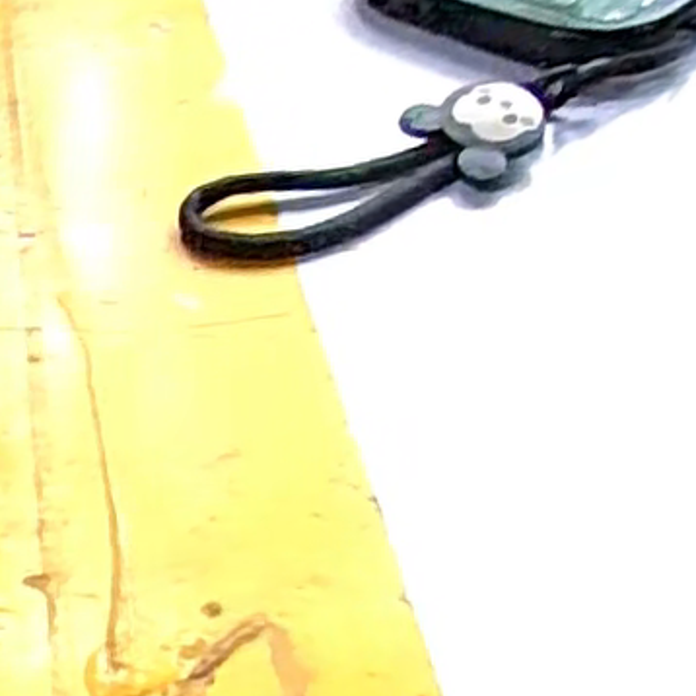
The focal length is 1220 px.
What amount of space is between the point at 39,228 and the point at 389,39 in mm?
108

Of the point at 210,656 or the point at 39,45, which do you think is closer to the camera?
the point at 210,656

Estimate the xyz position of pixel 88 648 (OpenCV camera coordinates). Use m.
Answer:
(-0.036, 0.041, 0.162)

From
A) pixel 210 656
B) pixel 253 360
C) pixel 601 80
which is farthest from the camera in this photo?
pixel 601 80

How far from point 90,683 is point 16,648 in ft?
0.042

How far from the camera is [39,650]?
0.161m

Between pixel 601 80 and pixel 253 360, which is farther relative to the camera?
pixel 601 80

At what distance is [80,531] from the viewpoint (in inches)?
6.99

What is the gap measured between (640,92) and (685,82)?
0.052 ft

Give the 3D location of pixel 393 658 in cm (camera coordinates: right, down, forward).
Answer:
(0.6, 4.2, 16.3)

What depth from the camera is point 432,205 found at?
246 mm

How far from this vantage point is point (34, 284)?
225 millimetres

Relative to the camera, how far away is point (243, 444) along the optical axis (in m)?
0.193

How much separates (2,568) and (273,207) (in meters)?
0.100

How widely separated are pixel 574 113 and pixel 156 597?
15.4cm

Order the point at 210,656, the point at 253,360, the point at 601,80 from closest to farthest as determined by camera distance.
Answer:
1. the point at 210,656
2. the point at 253,360
3. the point at 601,80

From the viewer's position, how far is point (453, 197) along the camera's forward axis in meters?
0.249

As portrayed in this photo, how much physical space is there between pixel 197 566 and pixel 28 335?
0.201 feet

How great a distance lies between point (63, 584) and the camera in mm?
170

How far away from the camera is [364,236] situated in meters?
0.239

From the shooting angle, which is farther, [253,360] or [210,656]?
[253,360]

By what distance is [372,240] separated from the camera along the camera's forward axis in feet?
0.784

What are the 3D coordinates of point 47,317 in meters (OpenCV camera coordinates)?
(-0.054, -0.006, 0.216)
